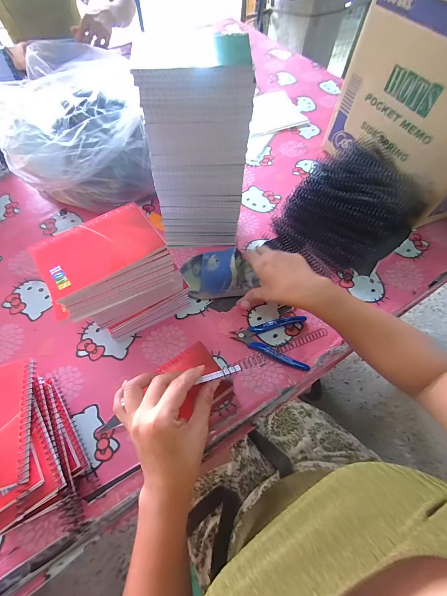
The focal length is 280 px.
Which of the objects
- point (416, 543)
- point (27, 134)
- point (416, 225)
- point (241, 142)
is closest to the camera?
point (416, 543)

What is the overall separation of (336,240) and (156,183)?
1.046ft

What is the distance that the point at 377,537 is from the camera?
193 millimetres

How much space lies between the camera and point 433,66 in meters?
0.442

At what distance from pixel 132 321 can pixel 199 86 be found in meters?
0.310

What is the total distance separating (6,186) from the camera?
1.999ft

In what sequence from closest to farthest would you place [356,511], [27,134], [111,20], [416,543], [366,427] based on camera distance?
[416,543], [356,511], [27,134], [111,20], [366,427]

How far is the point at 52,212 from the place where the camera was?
0.577 metres

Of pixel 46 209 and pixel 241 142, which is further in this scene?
pixel 46 209

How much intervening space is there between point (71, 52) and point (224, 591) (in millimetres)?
825

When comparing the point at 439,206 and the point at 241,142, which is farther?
the point at 439,206

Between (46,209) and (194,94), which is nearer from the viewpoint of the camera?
(194,94)

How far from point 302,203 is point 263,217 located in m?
0.084

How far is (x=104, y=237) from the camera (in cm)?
32.2

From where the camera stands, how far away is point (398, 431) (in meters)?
1.141

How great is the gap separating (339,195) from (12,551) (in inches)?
26.69

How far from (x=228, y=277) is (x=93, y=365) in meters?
0.247

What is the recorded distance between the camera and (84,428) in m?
0.371

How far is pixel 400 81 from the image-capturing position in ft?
1.616

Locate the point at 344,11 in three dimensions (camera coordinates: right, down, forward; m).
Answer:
(0.729, -1.739, 1.761)

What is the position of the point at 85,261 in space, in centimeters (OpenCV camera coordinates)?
(-15.2, -4.0, 30.7)

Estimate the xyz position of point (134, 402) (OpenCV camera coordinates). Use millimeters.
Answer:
(-90, 105, 282)

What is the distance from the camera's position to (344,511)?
0.705 ft
